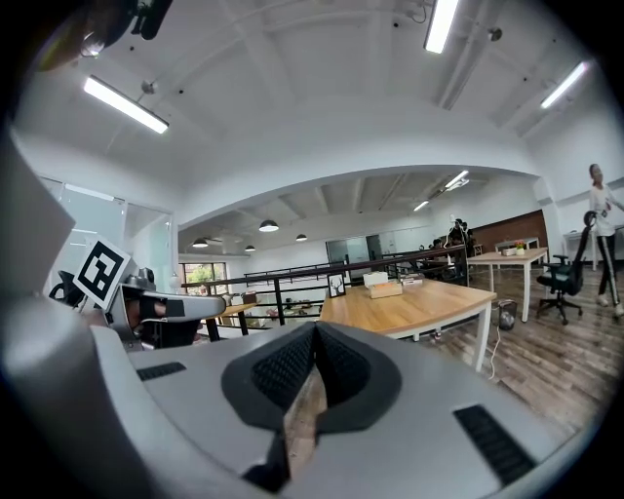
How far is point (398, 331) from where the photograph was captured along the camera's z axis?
540 mm

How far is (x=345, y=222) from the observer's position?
7.449 meters

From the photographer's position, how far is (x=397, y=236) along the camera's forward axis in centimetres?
662.4

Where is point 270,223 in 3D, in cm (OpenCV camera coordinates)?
(-114.5, -69.6, 381.2)

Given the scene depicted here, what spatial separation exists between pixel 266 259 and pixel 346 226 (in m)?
4.664

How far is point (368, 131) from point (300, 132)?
106.1 cm

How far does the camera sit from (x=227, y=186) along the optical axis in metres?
2.222

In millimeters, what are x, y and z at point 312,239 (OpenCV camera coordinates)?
(-51, -546, 7660)

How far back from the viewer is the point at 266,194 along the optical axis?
2.087 m

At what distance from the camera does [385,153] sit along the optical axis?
1726mm

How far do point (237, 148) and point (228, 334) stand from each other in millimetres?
3315

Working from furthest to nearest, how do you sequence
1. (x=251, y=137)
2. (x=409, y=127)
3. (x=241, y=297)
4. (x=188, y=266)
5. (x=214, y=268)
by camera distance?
(x=214, y=268)
(x=188, y=266)
(x=251, y=137)
(x=409, y=127)
(x=241, y=297)

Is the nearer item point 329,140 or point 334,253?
point 329,140

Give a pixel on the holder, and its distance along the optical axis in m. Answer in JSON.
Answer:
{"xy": [386, 289], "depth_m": 0.987}

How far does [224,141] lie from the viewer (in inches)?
89.87

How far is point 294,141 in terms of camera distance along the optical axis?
202.5 centimetres

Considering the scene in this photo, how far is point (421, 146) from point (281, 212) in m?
5.744

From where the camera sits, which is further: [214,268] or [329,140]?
[214,268]
